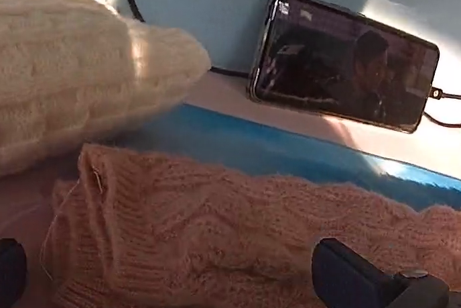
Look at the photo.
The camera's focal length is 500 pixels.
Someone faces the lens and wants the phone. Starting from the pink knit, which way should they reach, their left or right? left
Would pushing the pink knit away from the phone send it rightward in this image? no
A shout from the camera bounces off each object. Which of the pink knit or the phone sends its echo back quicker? the pink knit
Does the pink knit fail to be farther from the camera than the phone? yes
